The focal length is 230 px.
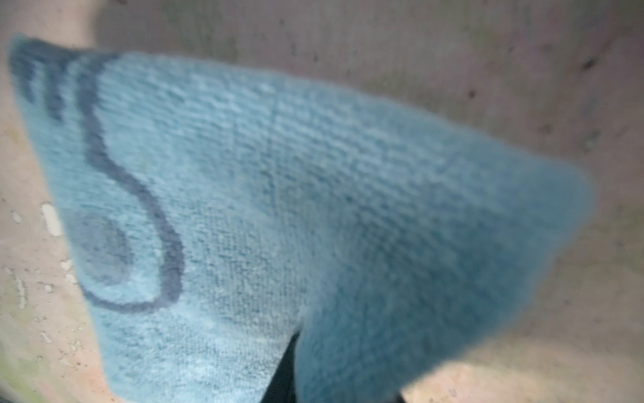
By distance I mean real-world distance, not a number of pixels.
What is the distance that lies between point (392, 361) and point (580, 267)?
61 millimetres

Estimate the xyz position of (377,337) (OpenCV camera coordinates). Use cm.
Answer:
(1.7, 3.7, 7.1)

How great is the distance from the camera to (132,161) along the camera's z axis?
0.068 metres

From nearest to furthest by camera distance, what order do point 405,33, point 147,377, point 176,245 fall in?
point 405,33 → point 176,245 → point 147,377

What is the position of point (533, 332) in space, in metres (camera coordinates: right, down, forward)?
(0.070, 0.039, 0.076)

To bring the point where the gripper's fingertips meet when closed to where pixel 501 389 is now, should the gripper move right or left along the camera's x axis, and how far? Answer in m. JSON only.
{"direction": "right", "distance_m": 0.067}

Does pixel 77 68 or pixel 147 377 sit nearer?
pixel 77 68

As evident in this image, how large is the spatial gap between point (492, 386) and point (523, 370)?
1.3cm

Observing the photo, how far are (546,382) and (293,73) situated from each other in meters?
0.131

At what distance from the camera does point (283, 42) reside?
0.208 ft

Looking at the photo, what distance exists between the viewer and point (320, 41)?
61 millimetres

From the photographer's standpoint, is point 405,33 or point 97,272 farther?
point 97,272

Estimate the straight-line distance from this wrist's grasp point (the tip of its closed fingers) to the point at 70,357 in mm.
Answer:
217

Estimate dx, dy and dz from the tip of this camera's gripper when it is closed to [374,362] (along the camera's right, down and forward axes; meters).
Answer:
(0.015, -0.005, -0.023)

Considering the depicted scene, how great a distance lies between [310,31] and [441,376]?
0.123 m

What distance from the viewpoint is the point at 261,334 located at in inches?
3.88

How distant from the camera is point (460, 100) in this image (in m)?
0.059

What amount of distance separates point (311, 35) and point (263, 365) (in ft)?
0.404

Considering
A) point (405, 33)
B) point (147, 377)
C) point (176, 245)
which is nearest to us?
point (405, 33)

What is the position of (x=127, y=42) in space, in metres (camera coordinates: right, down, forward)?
(-0.062, -0.049, 0.071)

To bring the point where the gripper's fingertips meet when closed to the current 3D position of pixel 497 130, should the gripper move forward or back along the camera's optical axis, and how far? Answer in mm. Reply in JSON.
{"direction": "back", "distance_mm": 36}

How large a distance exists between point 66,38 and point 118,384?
0.166 metres

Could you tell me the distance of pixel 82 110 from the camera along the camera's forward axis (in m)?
0.068

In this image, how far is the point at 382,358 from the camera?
0.071 meters

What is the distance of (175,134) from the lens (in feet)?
0.214

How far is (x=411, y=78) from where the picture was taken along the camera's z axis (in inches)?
2.35

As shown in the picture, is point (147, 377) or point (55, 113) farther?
point (147, 377)
